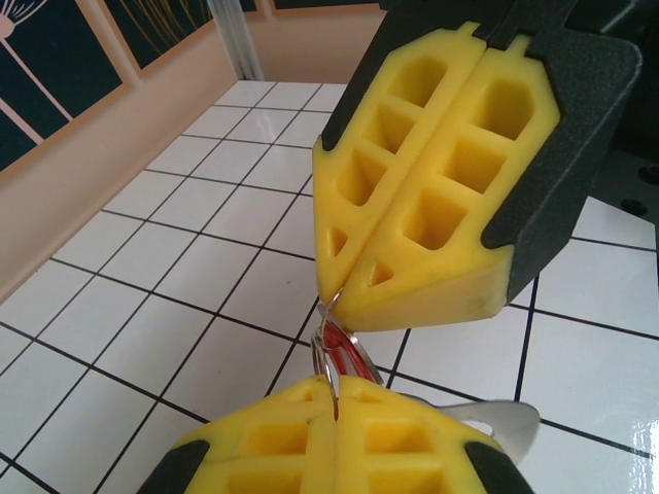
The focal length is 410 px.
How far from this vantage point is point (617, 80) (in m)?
0.07

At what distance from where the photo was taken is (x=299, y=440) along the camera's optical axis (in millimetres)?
72

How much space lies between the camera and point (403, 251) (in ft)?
0.27

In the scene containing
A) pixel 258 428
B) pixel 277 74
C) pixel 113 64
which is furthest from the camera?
pixel 277 74

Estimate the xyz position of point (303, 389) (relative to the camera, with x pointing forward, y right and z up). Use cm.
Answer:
(8.3, -0.5, -2.9)

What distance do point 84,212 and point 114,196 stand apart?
50 mm

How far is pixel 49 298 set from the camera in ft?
1.67

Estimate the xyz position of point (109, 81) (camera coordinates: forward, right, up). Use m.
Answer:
(0.627, -0.339, 0.261)

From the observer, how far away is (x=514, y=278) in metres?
0.09

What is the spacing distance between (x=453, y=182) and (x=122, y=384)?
42.6 centimetres

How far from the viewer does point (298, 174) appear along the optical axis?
58.1 cm

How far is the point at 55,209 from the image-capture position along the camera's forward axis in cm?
59.0

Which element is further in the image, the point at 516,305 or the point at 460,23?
the point at 516,305

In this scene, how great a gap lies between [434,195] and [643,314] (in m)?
0.38

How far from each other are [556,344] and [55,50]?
0.70 m

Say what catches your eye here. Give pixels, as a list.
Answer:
- keyring (326,333)

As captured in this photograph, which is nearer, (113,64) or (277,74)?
(113,64)

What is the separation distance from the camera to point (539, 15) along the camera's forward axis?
2.92 inches
